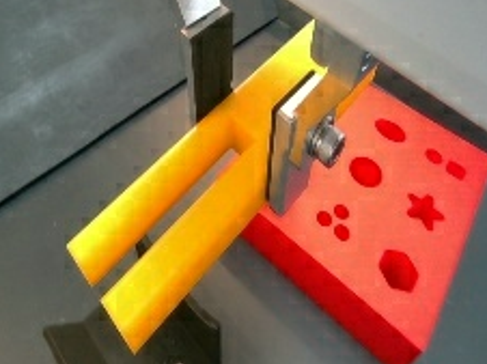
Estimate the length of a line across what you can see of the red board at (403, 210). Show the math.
True span ≈ 23.3 cm
Endpoints: (321, 305), (462, 143)
Span in pixels = sqrt((462 - 321)^2 + (305 - 143)^2) = 215 px
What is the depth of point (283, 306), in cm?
35.0
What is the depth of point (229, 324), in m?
0.340
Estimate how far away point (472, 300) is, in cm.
35.6
